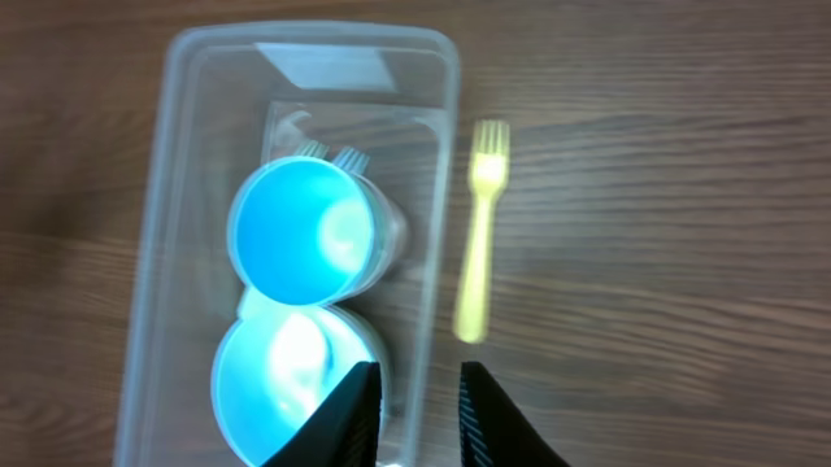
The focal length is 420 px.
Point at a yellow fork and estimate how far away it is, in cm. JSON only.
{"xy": [491, 131], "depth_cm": 31.3}
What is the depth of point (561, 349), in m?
0.296
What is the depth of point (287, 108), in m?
0.352
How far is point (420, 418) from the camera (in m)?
0.317
